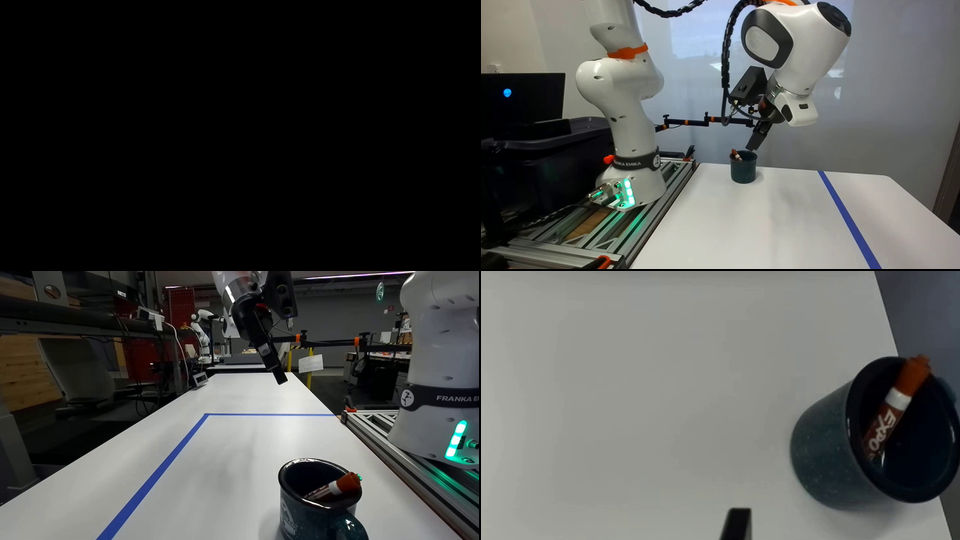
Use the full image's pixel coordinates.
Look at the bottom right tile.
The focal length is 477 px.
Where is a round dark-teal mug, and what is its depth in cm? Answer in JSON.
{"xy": [829, 455], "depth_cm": 33.7}
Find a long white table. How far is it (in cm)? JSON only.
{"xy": [629, 400], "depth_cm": 33.9}
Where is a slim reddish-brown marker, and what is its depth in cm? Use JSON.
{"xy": [893, 409], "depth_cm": 33.9}
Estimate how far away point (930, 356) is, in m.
1.227
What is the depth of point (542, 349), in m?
0.318
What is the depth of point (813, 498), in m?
0.394
